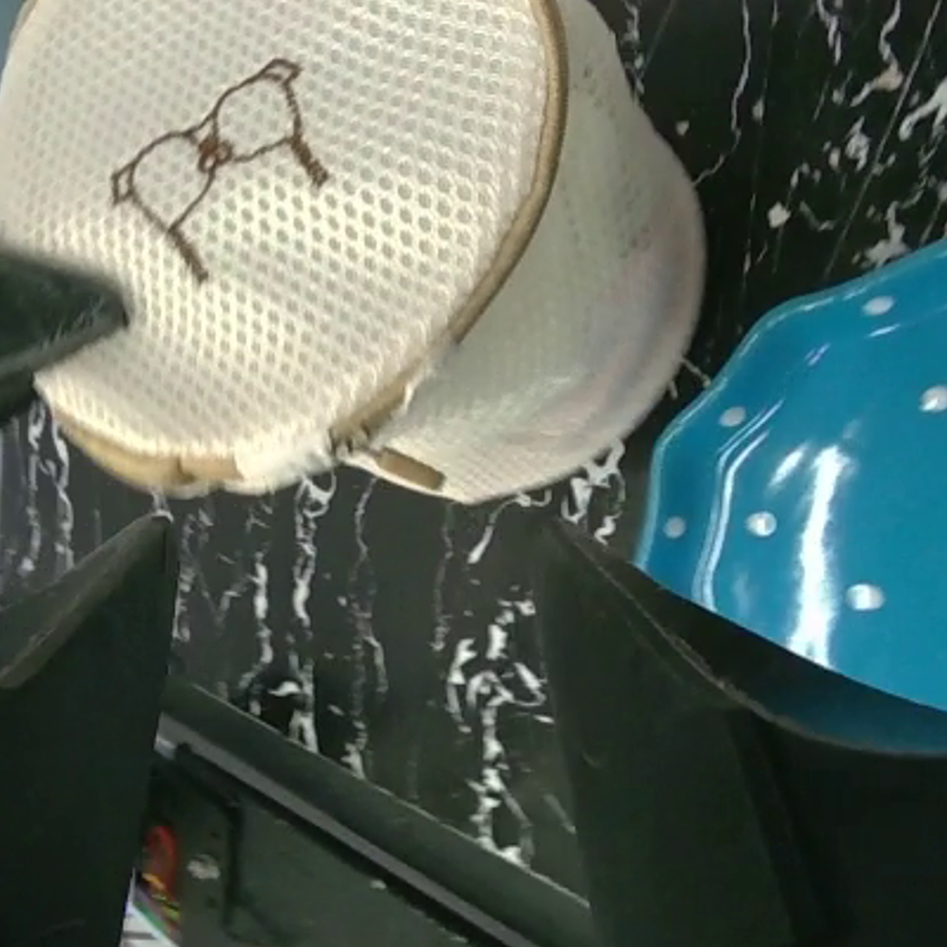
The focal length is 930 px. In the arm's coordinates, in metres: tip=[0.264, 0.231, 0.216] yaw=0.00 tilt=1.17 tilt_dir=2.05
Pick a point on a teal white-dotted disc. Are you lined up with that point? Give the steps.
Teal white-dotted disc: pixel (893, 481)
Where the gripper would land if lowered straight down: (819, 518)
Offset right in the image ≈ 0.021 m
Offset up in the image ≈ 0.011 m
Image right, in the arm's axes = (cos(yaw), sin(yaw)) = (cos(0.00), sin(0.00)) = (1.000, 0.000)
Image up, in the arm's axes = (-sin(yaw), cos(yaw)) = (0.000, 1.000)
Move = offset right × image right + offset up × image up = 0.021 × (1.000, 0.000) + 0.011 × (0.000, 1.000) = (0.021, 0.011) m
Goal = tip + move = (0.264, 0.231) + (0.021, 0.011) = (0.285, 0.242) m
Distance to move = √(0.021² + 0.011²) = 0.024 m
Lined up (within 0.02 m)? 0.024 ≥ 0.02, so no
